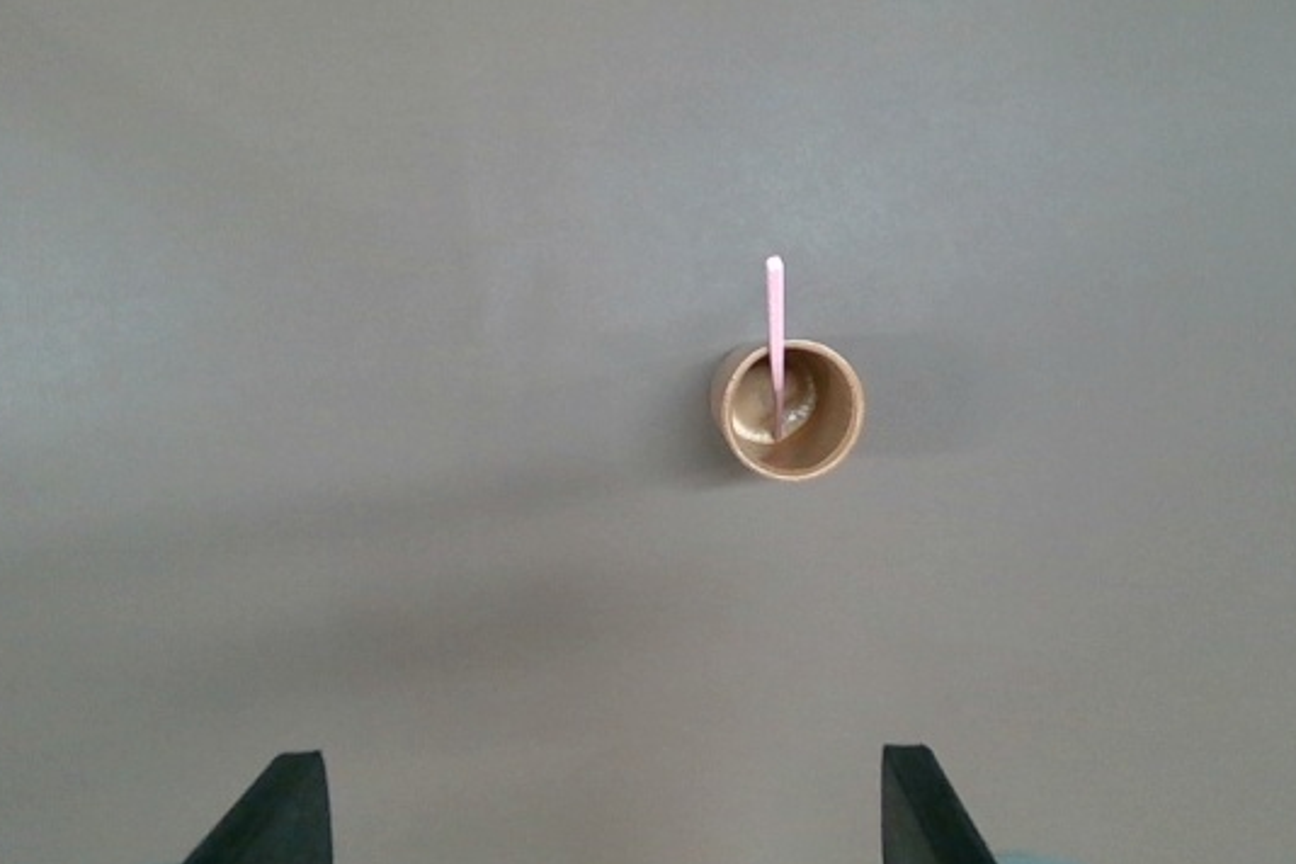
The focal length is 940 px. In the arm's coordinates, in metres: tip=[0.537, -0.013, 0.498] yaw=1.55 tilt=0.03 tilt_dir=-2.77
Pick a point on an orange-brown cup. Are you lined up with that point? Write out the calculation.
Orange-brown cup: pixel (821, 421)
Spot straight below the gripper: (653, 442)
Gap right in the picture ≈ 0.107 m
Gap up in the picture ≈ 0.020 m
Picture right, in the arm's axes = (cos(yaw), sin(yaw)) = (cos(1.55), sin(1.55)) = (0.021, 1.000)
Picture up, in the arm's axes = (-sin(yaw), cos(yaw)) = (-1.000, 0.021)
Move = gap right × picture right + gap up × picture up = 0.107 × (0.021, 1.000) + 0.020 × (-1.000, 0.021) = (-0.018, 0.107) m
New position = tip + move = (0.537, -0.013) + (-0.018, 0.107) = (0.519, 0.094) m
Distance to move = √((-0.018)² + 0.107²) = 0.109 m
Lined up (within 0.02 m)? 0.109 ≥ 0.02, so no
